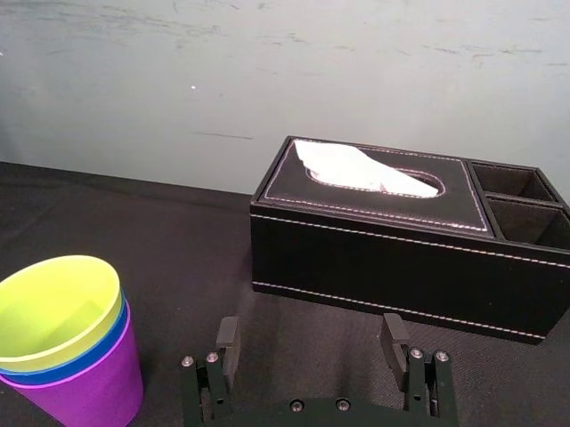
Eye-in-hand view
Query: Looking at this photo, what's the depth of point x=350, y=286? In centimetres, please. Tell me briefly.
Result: Close to 28.2 cm.
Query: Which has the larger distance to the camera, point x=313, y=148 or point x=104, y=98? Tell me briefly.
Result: Point x=104, y=98 is deeper.
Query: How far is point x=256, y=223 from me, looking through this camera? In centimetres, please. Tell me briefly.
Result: 26.6 cm, roughly.
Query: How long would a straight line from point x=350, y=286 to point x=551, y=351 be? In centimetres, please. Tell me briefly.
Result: Roughly 16.5 cm in a straight line.
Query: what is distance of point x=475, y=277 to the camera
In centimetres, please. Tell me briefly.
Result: It's roughly 24.9 cm from the lens.
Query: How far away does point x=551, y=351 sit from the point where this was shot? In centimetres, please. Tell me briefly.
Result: I'd say 27.3 cm.
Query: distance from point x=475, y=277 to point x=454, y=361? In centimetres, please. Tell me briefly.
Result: Around 6.8 cm.
